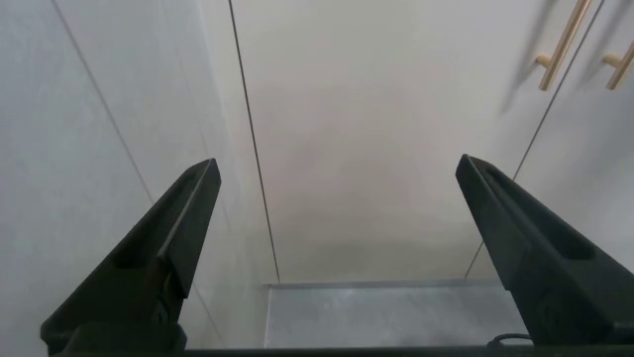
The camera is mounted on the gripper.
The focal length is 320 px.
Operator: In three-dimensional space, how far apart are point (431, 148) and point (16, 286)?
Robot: about 48.6 cm
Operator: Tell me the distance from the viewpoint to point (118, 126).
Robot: about 23.8 cm
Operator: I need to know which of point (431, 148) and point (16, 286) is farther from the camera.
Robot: point (431, 148)
